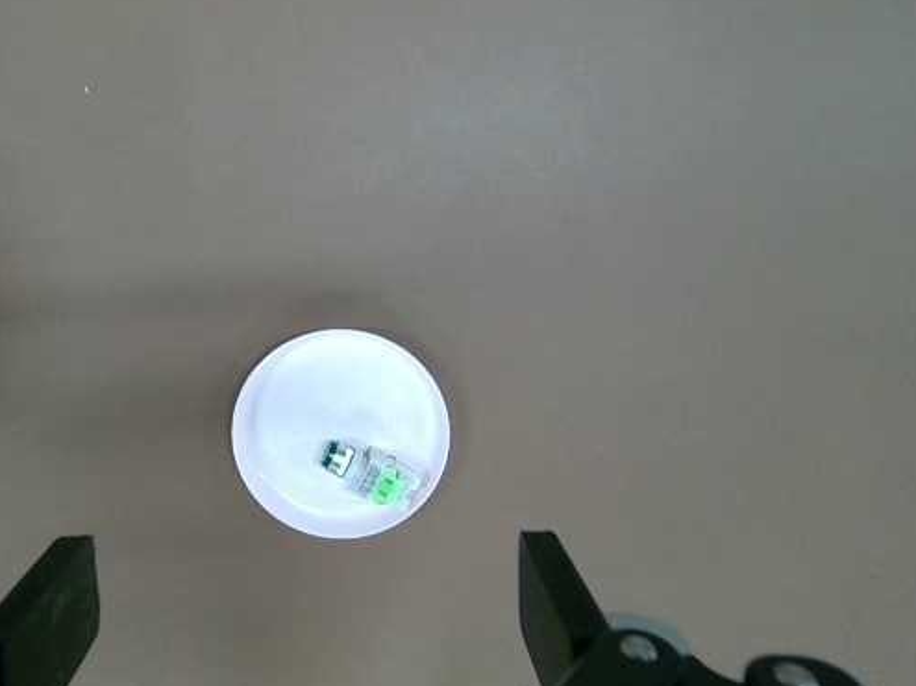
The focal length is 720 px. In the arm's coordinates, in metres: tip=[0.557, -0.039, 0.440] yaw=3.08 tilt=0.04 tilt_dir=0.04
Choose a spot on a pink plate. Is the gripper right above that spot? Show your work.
Pink plate: at (298, 392)
Going straight down, the gripper lands at: (359, 293)
Offset right in the image ≈ -0.052 m
Offset up in the image ≈ -0.083 m
Image right, in the arm's axes = (cos(yaw), sin(yaw)) = (cos(3.08), sin(3.08)) = (-0.998, 0.062)
Image up, in the arm's axes = (-sin(yaw), cos(yaw)) = (-0.062, -0.998)
Move = offset right · image right + offset up · image up = -0.052 · (-0.998, 0.062) + (-0.083) · (-0.062, -0.998) = (0.057, 0.080) m
New position = tip + move = (0.557, -0.039) + (0.057, 0.080) = (0.614, 0.041) m
Length of the move = √(0.057² + 0.080²) = 0.098 m
Lined up (within 0.02 m)? 0.098 ≥ 0.02, so no
